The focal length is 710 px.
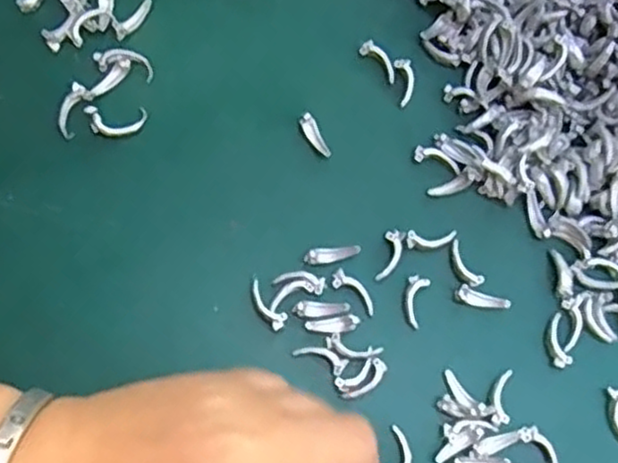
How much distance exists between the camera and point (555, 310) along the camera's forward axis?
27.8 centimetres

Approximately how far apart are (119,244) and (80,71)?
0.075 metres

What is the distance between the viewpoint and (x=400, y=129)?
0.296 metres

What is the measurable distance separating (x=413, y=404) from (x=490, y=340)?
0.128 ft

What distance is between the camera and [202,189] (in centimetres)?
28.3

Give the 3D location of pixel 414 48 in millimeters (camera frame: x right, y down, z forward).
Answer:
(45, -78, 304)

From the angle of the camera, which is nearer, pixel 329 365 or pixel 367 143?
pixel 329 365

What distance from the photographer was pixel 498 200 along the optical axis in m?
0.288

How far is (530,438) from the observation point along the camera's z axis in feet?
0.859

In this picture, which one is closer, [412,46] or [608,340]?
[608,340]

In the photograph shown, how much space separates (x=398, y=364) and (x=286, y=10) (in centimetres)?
15.3

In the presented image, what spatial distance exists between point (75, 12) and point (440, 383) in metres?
0.210

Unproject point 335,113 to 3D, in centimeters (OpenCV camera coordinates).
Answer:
(1.1, -4.9, 29.4)

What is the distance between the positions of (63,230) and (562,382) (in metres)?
0.199

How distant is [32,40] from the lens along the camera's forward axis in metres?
0.295

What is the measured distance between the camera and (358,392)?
26.4 centimetres

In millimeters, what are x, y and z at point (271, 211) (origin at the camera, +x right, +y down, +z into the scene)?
(-15, -8, 282)

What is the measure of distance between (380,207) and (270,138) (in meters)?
0.053

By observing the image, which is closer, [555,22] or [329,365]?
[329,365]

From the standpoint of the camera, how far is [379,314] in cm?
27.4

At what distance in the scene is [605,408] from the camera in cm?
26.9
